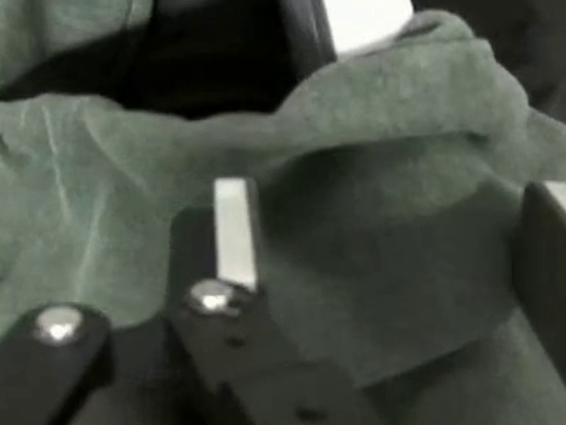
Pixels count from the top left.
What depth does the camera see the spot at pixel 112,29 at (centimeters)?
32.2 cm
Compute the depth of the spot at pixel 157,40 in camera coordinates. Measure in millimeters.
354 mm
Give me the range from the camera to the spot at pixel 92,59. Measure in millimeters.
317 mm
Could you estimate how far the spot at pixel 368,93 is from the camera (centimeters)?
16.7 cm
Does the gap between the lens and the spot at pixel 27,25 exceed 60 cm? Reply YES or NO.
NO
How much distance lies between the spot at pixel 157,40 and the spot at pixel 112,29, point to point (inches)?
1.3 in
